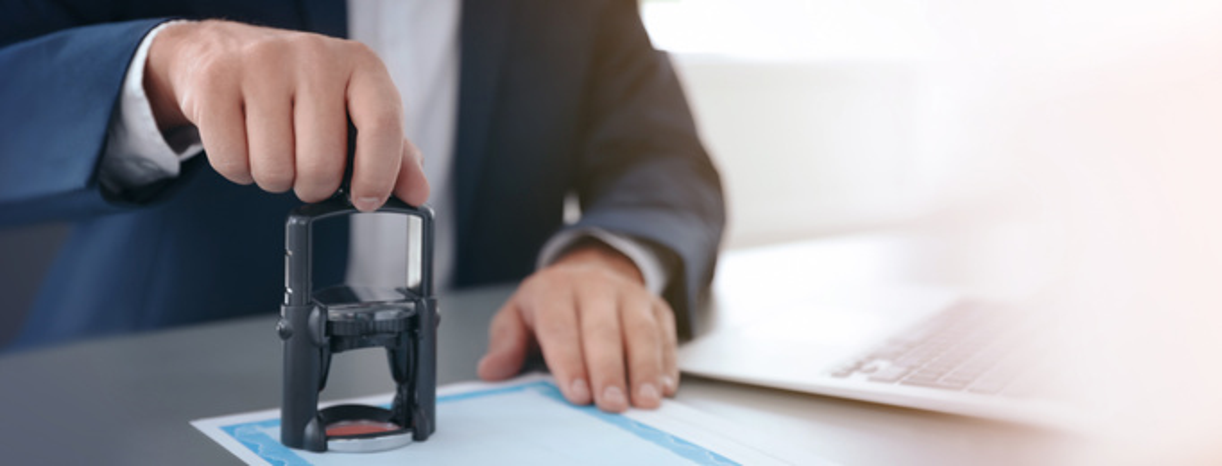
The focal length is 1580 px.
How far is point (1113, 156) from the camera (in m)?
0.740
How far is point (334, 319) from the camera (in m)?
0.755
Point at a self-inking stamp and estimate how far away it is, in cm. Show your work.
Position in the image: (357, 330)
Endpoints: (343, 192), (359, 450)
Apparent size = √((359 − 343)² + (450 − 192)²) = 258 px
True size ≈ 12.6 cm
Distance from the camera = focal length × true size / apparent size = 1580 × 12.6 / 258 = 77.2 cm
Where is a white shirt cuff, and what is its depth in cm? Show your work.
Position in the image: (142, 135)
Endpoints: (138, 187), (149, 31)
Apparent size = √((149 − 138)² + (187 − 31)²) = 156 px
True size ≈ 8.6 cm
Distance from the camera = focal length × true size / apparent size = 1580 × 8.6 / 156 = 87.1 cm
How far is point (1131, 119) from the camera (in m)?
0.727
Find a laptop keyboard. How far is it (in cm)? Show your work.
Position in the image: (955, 353)
Endpoints: (832, 371), (1040, 348)
Apparent size = √((1040 − 832)² + (371 − 348)²) = 209 px
True size ≈ 12.6 cm
Distance from the camera = focal length × true size / apparent size = 1580 × 12.6 / 209 = 95.3 cm
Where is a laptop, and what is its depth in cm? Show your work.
Position in the image: (887, 348)
Endpoints: (679, 348), (1063, 373)
Apparent size = √((1063 − 679)² + (373 − 348)²) = 385 px
True size ≈ 23.6 cm
Distance from the camera = focal length × true size / apparent size = 1580 × 23.6 / 385 = 96.9 cm
